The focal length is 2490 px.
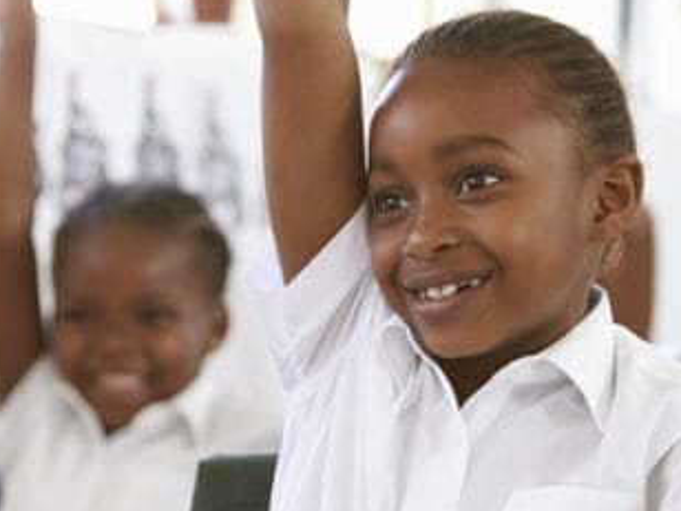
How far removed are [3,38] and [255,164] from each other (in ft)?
2.52

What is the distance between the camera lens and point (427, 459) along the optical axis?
200 cm

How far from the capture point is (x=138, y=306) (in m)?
3.61

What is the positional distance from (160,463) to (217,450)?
0.09 meters

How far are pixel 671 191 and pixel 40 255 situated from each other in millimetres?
1983

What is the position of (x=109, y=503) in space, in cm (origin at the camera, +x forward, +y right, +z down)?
(354, -33, 35)

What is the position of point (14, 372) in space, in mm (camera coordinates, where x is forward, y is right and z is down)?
(3659, -477, 172)

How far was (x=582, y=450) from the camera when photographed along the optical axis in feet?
6.49

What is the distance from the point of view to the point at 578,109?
6.88 ft

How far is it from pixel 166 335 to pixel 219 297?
0.60ft

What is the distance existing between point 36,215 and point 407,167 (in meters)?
1.97

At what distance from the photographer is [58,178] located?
157 inches

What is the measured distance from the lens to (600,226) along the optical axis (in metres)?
2.13

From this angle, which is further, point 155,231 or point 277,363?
point 155,231

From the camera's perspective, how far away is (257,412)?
3.63m

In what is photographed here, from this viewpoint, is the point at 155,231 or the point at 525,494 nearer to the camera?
the point at 525,494

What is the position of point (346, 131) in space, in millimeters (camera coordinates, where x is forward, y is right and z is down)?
(2110, 5, -105)

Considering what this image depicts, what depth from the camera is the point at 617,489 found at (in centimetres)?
194

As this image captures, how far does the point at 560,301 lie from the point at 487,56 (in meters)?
0.21

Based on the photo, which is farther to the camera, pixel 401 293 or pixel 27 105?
pixel 27 105

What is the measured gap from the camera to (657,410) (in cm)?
197
